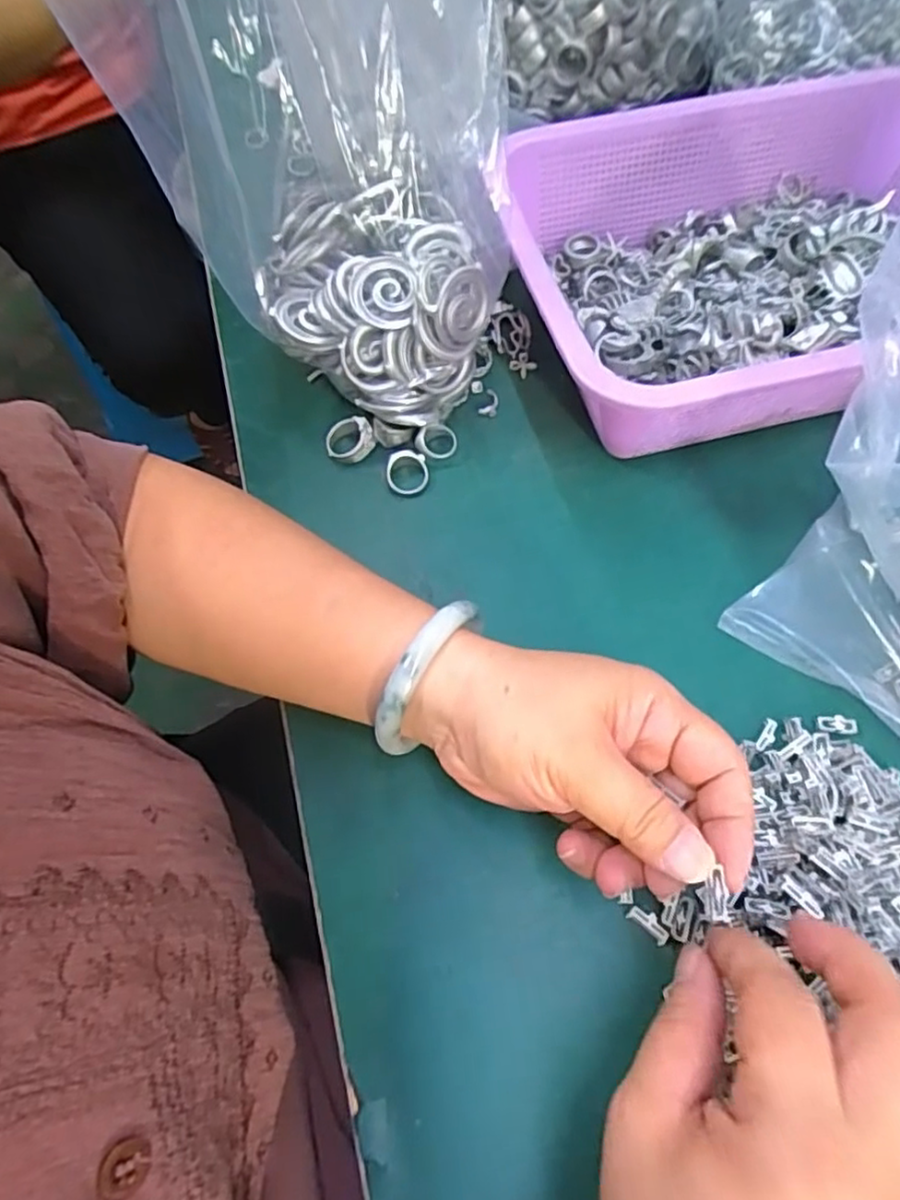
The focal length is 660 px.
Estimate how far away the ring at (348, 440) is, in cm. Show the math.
Opposite edges: (325, 442), (377, 442)
Real size: about 3.0 cm
Size in the image = 377 - 325 = 52 px
Depth = focal length * real size / size in the image = 660 * 3.0 / 52 = 38.1 cm
